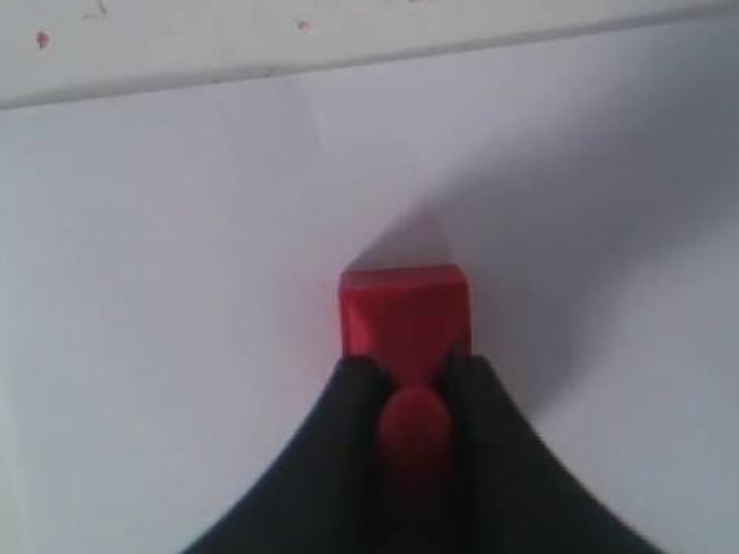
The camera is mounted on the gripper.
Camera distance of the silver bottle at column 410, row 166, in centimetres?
No silver bottle in this image
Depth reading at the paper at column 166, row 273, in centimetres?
12.7
